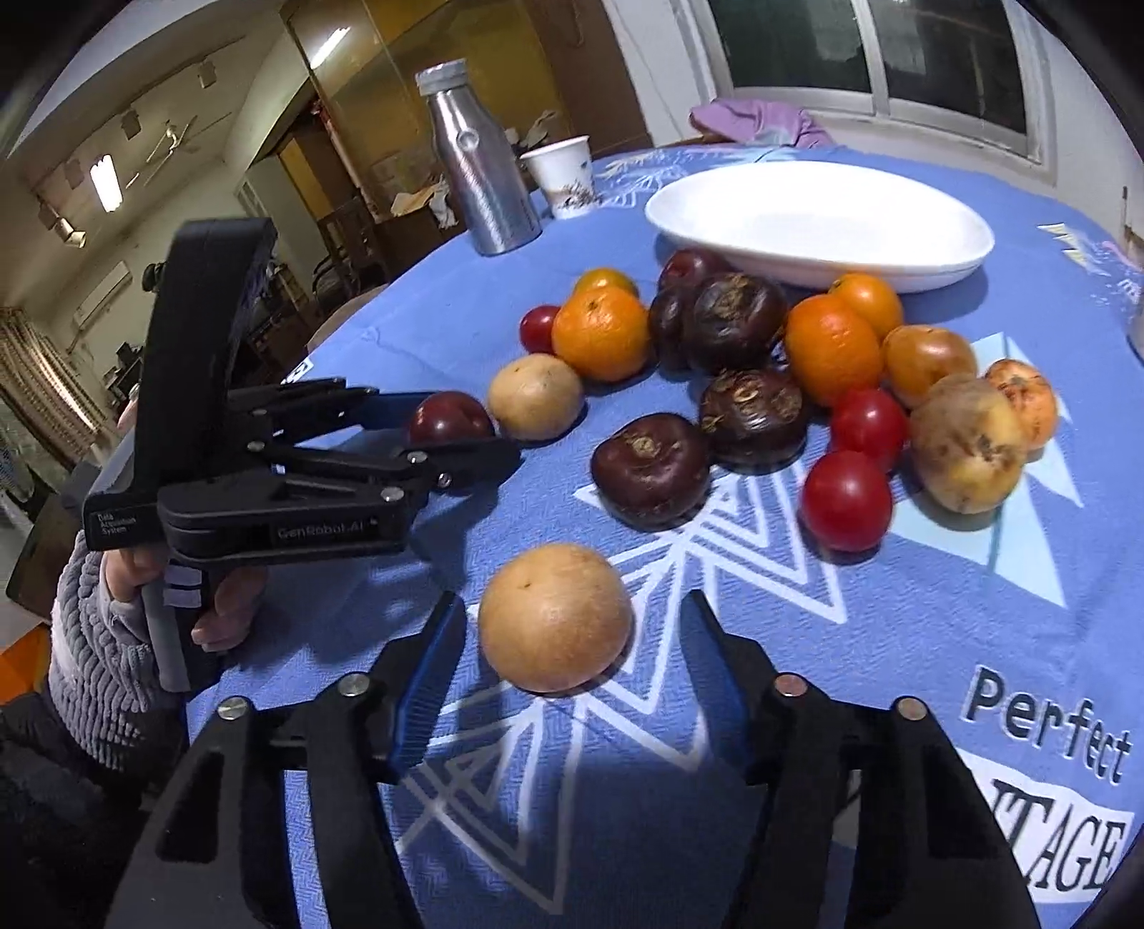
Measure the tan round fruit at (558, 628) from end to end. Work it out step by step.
True size ≈ 4.1 cm
Edge pixels: (514, 558), (592, 680)
Size in the image = √((592 − 514)² + (680 − 558)²) = 145 px
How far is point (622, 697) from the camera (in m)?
0.116
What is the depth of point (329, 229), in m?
1.489
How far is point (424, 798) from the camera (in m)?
0.106
